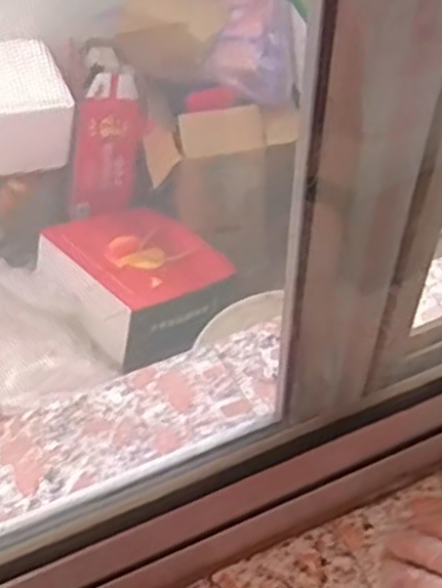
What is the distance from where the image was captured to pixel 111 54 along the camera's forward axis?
4.936 feet

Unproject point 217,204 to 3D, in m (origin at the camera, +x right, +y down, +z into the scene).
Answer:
(-0.006, -0.163, 1.408)

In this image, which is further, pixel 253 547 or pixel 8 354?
pixel 8 354

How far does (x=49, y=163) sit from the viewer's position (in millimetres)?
1470

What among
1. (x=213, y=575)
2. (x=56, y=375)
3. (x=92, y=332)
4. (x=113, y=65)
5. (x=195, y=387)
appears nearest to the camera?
(x=213, y=575)

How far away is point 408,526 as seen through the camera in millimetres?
489

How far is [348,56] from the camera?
2.076 feet

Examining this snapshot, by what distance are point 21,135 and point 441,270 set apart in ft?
3.268

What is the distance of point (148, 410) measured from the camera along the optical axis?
1.814ft

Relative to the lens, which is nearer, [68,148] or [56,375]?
[56,375]

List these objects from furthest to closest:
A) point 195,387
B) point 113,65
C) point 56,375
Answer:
point 113,65
point 56,375
point 195,387

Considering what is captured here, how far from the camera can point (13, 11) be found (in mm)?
1432

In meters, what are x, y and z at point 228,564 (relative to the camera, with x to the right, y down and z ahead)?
(0.004, 0.171, 0.474)

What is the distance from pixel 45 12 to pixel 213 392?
1125mm

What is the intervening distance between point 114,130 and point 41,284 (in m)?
0.347

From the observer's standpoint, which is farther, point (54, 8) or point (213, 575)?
point (54, 8)

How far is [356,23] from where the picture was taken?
60.8cm

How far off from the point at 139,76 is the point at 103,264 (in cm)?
35.7

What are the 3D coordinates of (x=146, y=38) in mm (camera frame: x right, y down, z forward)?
(-134, -454, 1385)

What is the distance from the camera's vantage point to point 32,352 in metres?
1.269

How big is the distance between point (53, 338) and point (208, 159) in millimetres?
408

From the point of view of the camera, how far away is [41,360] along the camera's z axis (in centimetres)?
127.4

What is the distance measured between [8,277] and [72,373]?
0.218m
